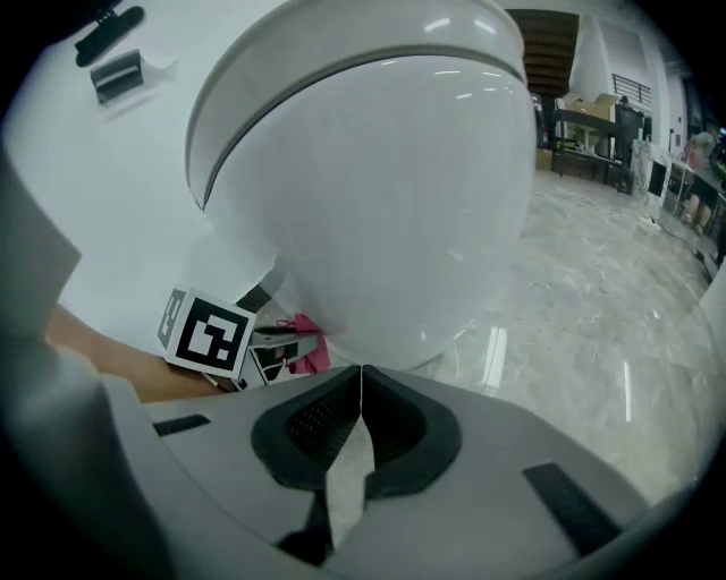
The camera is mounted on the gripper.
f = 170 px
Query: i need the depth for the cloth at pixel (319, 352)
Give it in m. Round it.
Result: 0.26 metres.
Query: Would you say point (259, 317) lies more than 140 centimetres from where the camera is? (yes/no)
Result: No.
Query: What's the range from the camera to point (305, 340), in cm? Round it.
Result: 22 centimetres.
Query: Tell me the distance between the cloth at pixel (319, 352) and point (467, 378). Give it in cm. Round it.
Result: 30 centimetres.
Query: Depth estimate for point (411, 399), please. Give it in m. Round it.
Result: 0.07 metres.
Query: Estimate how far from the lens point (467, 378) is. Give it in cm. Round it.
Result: 30 centimetres.
